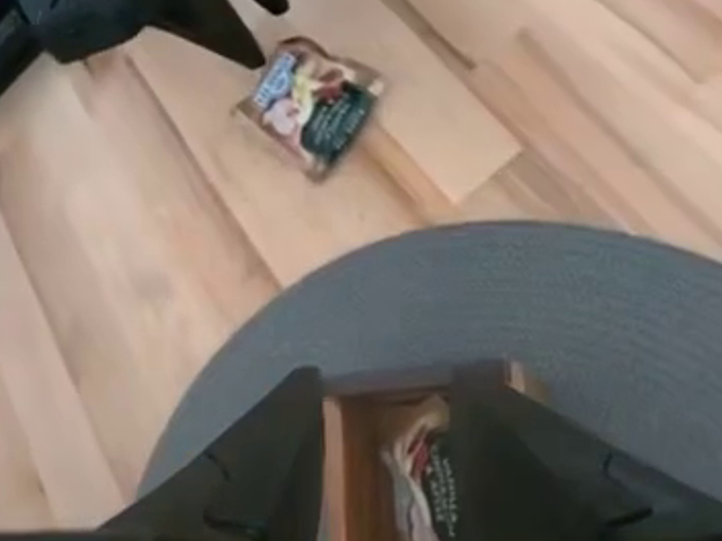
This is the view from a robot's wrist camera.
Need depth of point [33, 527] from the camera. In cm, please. 36.3 cm
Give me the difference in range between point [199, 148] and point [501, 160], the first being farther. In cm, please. 7.4 cm
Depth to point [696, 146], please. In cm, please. 28.6 cm
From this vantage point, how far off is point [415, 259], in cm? 31.8 cm
